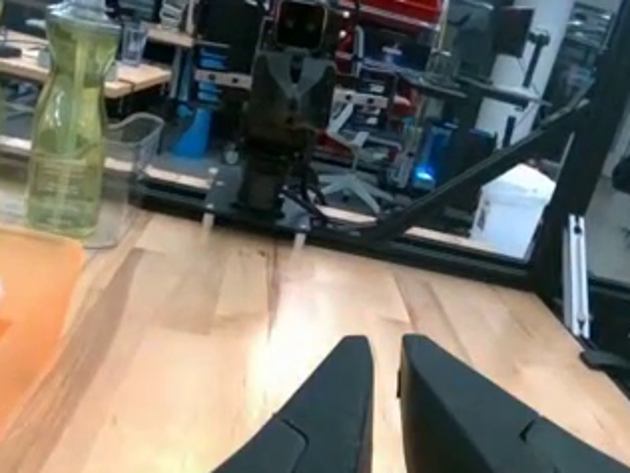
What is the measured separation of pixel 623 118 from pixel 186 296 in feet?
1.747

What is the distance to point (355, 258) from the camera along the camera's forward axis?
762 mm

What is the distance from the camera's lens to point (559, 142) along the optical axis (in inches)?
29.48

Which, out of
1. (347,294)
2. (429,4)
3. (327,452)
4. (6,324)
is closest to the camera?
(327,452)

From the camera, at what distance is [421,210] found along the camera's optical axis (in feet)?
2.498

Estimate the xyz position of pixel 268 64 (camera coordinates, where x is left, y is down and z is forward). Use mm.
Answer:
(39, -144, 550)

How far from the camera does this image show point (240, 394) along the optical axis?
440 millimetres

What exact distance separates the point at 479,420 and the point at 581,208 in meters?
0.757

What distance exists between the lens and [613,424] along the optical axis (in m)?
0.523

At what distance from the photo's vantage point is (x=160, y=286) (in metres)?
0.567

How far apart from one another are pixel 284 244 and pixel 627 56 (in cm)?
43.6

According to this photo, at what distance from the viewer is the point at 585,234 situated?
0.770 meters

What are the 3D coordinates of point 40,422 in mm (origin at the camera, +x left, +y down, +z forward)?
(155, 105, 364)

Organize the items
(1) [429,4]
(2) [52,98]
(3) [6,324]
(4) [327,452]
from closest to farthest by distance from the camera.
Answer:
1. (4) [327,452]
2. (3) [6,324]
3. (2) [52,98]
4. (1) [429,4]

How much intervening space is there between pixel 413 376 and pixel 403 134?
13.973ft

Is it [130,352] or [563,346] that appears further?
[563,346]

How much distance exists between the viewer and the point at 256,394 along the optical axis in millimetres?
444

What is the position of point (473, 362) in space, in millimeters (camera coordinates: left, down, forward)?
(-142, 113, 571)

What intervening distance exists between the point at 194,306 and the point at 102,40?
24.9 centimetres

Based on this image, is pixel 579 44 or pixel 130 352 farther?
pixel 579 44

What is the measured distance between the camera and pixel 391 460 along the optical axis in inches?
16.04

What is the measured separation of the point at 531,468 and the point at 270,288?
1.842ft

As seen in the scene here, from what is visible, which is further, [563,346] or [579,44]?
[579,44]
